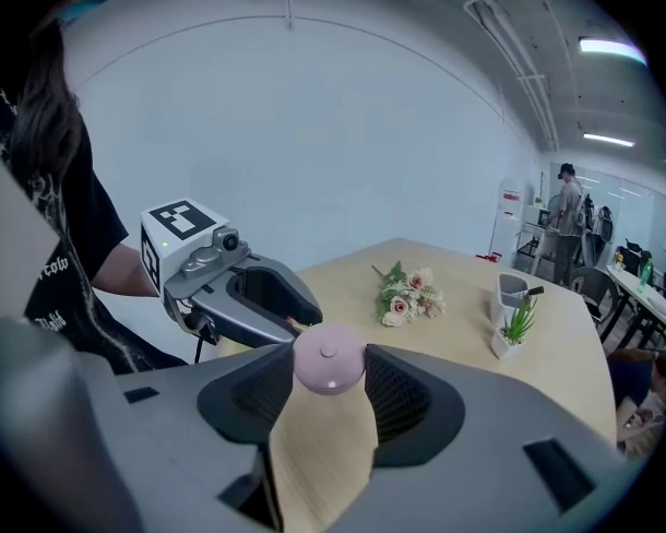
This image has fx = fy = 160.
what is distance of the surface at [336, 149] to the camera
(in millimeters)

727mm

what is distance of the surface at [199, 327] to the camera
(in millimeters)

137mm

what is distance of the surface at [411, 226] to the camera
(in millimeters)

1064mm

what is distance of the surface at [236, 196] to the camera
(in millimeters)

643mm

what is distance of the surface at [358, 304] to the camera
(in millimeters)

437mm

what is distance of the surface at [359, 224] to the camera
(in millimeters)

915mm

